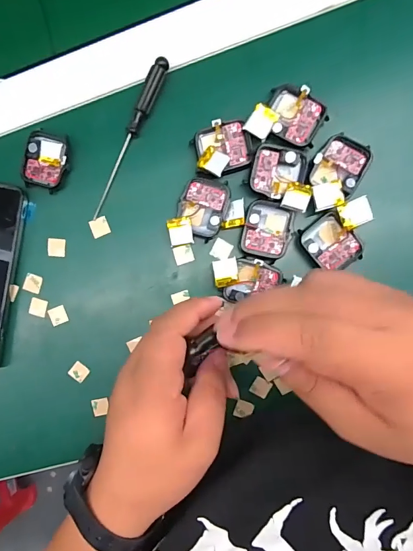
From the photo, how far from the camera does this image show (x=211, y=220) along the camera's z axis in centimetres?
32.4

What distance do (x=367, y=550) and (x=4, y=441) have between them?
307 millimetres

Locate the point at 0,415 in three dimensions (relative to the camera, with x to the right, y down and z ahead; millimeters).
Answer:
(-198, 134, 325)

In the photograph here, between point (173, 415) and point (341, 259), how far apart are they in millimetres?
194

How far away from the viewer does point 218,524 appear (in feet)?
0.770

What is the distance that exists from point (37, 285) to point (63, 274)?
0.026 meters

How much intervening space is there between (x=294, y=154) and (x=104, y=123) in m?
0.157

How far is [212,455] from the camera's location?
0.223 meters

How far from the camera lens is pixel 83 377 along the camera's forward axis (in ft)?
1.057

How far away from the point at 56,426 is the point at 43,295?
0.401ft

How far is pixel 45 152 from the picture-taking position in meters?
0.323

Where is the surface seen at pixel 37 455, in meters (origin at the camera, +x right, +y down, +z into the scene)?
(-0.159, 0.169, 0.317)

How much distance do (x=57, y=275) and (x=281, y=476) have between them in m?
0.244

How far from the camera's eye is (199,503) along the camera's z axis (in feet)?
0.820

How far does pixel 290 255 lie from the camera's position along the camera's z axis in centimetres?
34.3

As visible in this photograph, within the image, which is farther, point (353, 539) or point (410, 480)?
point (410, 480)

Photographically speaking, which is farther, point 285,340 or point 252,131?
point 252,131

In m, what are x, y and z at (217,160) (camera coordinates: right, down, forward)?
(0.005, -0.088, 0.320)

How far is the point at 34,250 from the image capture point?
32.4 cm

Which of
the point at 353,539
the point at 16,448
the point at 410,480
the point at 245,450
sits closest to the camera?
the point at 353,539

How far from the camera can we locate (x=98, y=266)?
32.9 cm

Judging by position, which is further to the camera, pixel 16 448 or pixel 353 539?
pixel 16 448

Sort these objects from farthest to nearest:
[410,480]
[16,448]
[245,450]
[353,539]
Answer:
1. [16,448]
2. [245,450]
3. [410,480]
4. [353,539]
